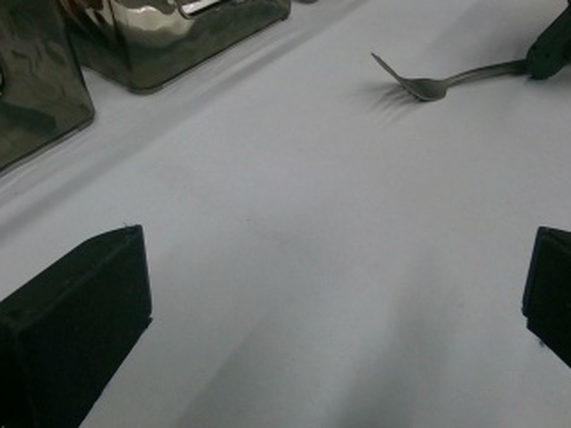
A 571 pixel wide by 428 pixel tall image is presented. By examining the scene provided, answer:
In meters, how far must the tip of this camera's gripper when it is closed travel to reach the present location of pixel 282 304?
0.04

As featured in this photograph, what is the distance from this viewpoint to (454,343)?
5.29 inches

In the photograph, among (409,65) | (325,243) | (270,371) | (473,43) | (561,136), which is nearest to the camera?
(270,371)

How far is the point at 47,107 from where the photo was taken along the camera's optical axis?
0.17 meters

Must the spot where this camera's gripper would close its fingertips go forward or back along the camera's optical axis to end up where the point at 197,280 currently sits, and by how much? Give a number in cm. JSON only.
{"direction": "forward", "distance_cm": 3.2}

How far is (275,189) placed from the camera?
17.7cm

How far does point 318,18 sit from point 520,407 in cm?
28.0

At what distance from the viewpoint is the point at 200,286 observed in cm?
14.3

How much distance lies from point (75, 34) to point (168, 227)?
13.1 centimetres

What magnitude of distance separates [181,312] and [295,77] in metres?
0.16

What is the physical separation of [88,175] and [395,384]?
5.98 inches

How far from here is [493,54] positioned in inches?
11.04

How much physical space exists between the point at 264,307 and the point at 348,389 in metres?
0.04

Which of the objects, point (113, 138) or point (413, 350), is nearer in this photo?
point (413, 350)

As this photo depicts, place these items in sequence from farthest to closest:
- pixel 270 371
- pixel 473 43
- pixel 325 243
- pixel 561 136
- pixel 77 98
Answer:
1. pixel 473 43
2. pixel 561 136
3. pixel 77 98
4. pixel 325 243
5. pixel 270 371

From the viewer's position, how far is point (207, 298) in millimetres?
140

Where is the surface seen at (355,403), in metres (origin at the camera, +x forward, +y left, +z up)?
(0.120, -0.022, -0.059)

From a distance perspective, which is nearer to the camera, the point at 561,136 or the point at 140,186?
the point at 140,186

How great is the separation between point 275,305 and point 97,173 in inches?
4.01

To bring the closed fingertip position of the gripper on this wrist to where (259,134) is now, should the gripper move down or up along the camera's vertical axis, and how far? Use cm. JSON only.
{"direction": "up", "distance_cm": 4.9}

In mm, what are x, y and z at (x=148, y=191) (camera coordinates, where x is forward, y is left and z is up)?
(171, 59, 10)

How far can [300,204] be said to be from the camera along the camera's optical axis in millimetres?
173

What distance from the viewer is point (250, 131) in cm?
20.3

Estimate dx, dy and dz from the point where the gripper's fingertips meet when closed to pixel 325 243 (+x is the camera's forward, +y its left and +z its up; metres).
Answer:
(0.046, -0.002, -0.005)

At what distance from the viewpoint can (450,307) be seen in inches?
5.64

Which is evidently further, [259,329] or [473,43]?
[473,43]

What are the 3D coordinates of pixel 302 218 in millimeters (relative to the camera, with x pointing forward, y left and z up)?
(167, -7, -2)
